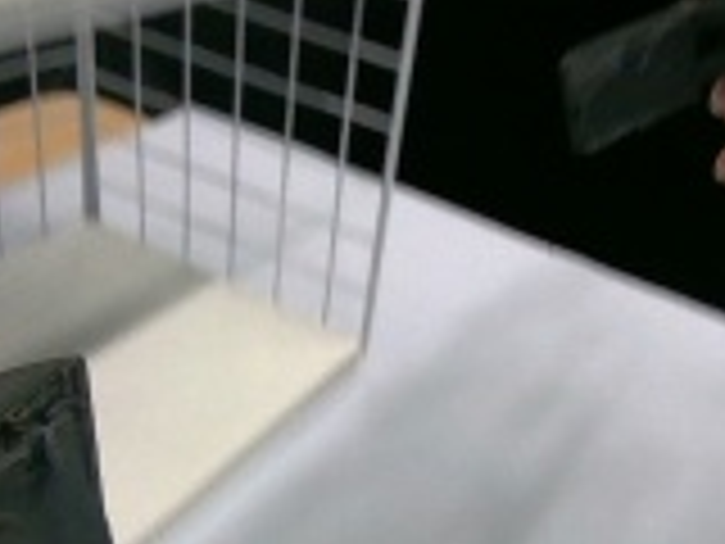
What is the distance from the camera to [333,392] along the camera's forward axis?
42.1cm

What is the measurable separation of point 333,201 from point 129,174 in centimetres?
11.0

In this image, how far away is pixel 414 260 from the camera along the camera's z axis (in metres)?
0.527

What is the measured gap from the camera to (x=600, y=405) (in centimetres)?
43.8

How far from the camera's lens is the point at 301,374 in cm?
40.8

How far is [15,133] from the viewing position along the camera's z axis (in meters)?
0.573

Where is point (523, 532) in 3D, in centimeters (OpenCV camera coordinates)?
(6.1, 9.9, 36.3)

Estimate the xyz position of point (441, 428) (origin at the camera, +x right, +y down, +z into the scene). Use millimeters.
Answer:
(34, 66, 411)

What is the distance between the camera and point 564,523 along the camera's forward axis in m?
0.370

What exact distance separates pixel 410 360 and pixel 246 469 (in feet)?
0.343

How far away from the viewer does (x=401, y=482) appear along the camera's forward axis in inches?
14.92

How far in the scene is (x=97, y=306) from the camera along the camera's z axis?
42.9 cm

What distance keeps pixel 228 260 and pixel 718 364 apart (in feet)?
0.816

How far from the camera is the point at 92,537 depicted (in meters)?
0.088

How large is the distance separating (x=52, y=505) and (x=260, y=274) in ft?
1.344

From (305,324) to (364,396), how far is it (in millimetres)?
42

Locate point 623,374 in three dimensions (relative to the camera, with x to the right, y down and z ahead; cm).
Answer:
(12.6, 4.9, 46.1)
